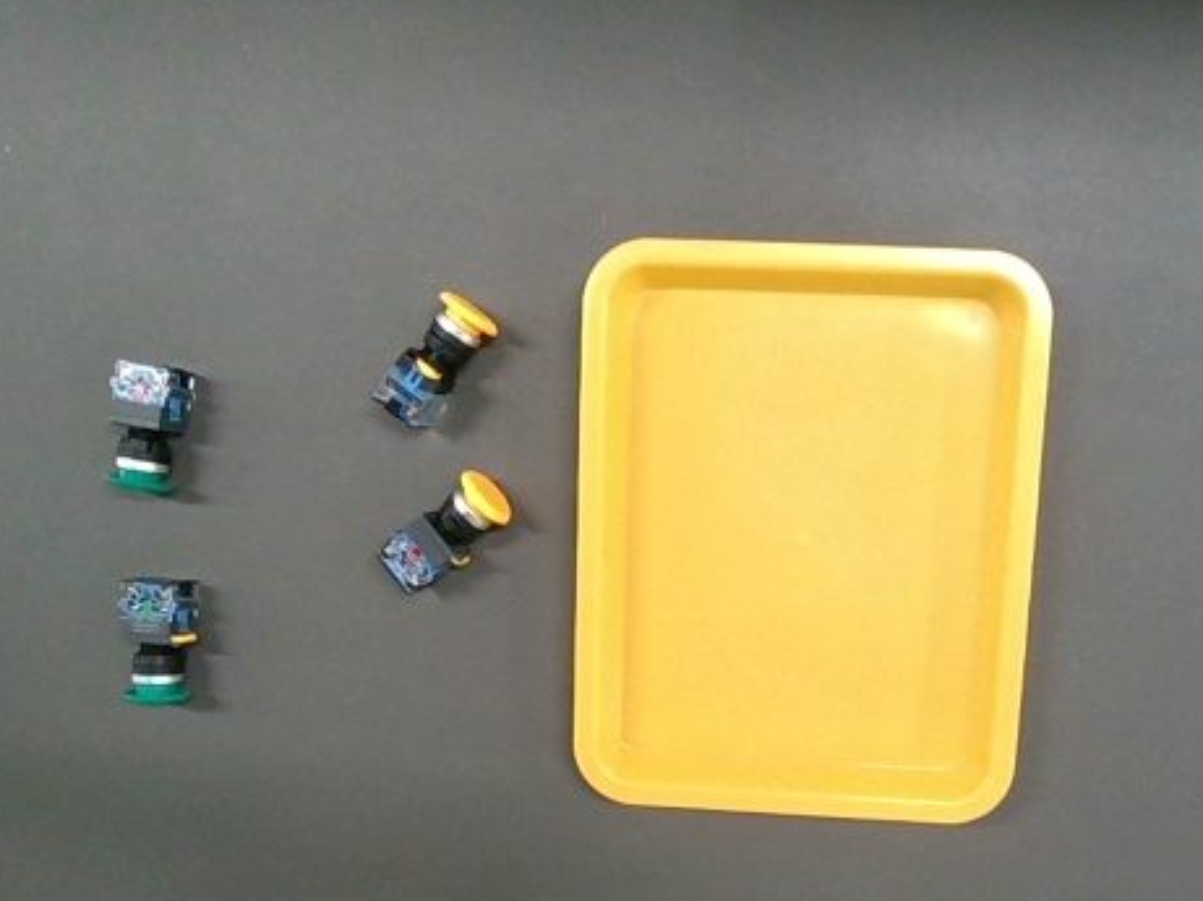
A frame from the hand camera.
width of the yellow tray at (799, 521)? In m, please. 0.266
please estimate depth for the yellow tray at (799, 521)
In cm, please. 61.1
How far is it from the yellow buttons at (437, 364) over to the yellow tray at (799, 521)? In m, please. 0.233
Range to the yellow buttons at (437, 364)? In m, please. 0.588
